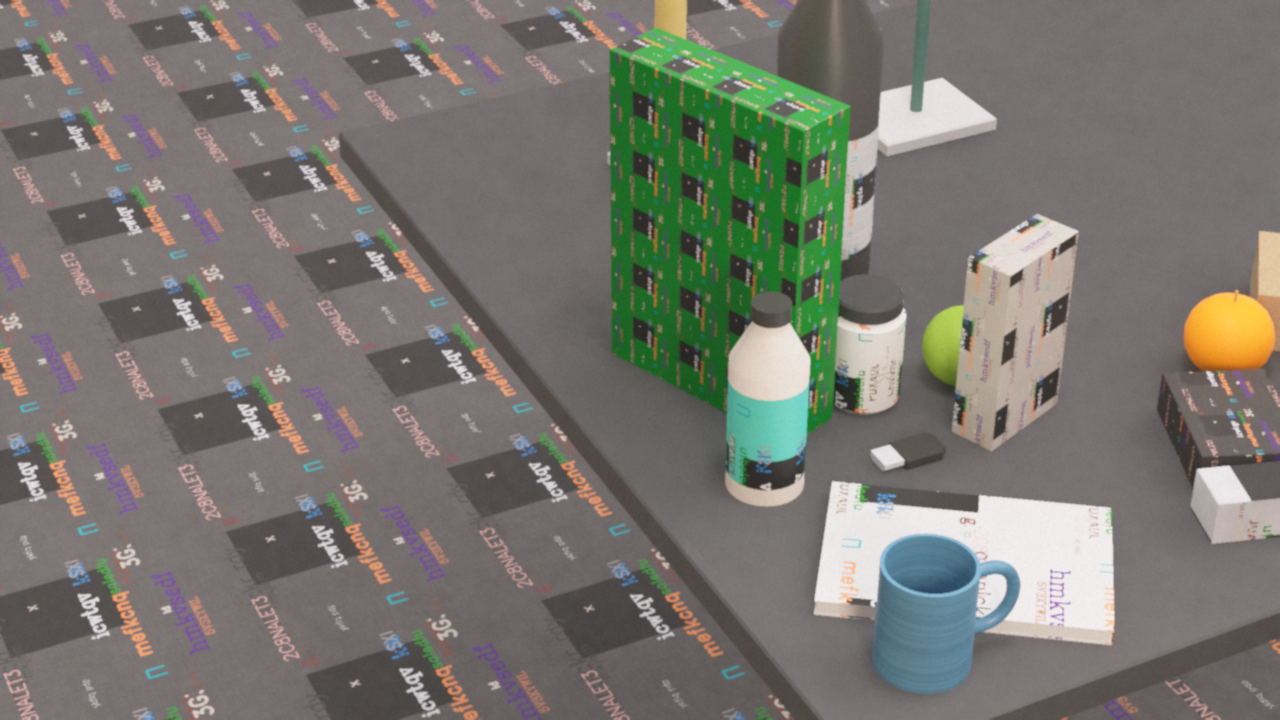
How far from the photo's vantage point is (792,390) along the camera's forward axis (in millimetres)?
1666

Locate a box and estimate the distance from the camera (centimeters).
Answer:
(1220, 418), 175.2 centimeters

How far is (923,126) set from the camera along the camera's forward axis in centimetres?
219.8

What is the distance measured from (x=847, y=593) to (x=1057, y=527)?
0.586ft

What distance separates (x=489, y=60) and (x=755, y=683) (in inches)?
65.69

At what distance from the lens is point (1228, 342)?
5.974 ft

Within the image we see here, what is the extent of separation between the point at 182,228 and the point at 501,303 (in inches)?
64.76

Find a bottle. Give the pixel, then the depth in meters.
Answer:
[767, 406], 1.668 meters

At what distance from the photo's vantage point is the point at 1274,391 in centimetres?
178.2

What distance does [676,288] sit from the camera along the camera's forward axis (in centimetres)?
179.9

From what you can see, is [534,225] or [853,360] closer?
[853,360]

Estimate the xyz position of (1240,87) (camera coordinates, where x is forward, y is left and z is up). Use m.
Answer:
(2.300, -0.611, 0.277)

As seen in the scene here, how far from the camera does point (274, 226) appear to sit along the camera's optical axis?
3493 mm

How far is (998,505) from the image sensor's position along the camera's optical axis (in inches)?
66.90

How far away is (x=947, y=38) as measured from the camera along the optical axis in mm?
2394

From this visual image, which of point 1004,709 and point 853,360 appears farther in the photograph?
point 853,360

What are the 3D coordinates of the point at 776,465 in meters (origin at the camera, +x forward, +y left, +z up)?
(1.699, -0.103, -0.079)

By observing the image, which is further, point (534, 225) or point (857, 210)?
point (534, 225)

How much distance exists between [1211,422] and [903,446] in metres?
0.237
